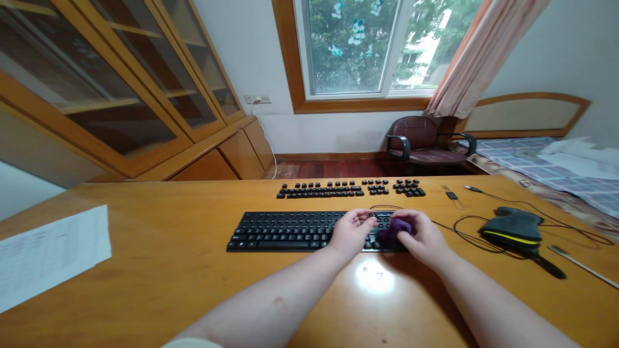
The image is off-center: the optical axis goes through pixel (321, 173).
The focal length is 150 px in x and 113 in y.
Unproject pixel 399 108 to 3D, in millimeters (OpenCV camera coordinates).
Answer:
(776, -863, 1510)

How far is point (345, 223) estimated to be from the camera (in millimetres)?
305

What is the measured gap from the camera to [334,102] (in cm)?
146.6

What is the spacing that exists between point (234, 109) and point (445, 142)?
205.0 centimetres

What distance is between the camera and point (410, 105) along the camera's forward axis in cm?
147.4

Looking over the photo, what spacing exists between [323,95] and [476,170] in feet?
5.048

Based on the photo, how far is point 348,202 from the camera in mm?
466

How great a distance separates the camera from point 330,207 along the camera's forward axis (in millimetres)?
445

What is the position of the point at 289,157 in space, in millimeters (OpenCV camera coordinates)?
(-420, -289, 1972)

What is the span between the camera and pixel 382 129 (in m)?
1.668

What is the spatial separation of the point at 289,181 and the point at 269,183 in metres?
0.075

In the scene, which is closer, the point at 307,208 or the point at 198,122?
the point at 307,208

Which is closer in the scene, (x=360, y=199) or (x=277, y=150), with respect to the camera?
(x=360, y=199)

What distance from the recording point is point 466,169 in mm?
1337

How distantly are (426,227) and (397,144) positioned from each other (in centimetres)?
128.7

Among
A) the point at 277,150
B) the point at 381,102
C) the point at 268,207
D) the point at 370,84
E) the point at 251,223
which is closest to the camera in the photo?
the point at 251,223

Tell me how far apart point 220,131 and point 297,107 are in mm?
775

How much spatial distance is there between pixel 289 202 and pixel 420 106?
177.6cm

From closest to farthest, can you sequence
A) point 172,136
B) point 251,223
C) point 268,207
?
1. point 251,223
2. point 268,207
3. point 172,136

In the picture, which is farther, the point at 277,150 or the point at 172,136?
the point at 277,150

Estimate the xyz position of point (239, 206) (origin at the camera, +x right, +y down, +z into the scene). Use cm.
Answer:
(-24.7, 13.2, 45.3)

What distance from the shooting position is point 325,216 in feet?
1.354

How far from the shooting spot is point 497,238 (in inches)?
13.49
